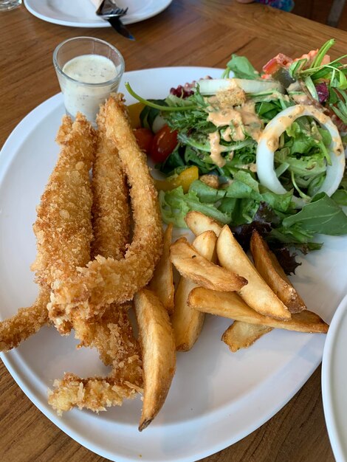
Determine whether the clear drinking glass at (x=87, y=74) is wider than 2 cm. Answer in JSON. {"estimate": true}
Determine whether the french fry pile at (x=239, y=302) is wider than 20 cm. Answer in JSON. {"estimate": false}
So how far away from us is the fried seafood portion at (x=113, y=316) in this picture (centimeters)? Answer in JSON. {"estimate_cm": 34}
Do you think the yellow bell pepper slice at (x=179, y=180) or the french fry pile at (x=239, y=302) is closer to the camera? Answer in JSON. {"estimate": "french fry pile"}
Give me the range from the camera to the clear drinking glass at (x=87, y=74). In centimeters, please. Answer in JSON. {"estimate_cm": 45}
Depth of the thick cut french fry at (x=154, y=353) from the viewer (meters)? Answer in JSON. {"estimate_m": 0.31}
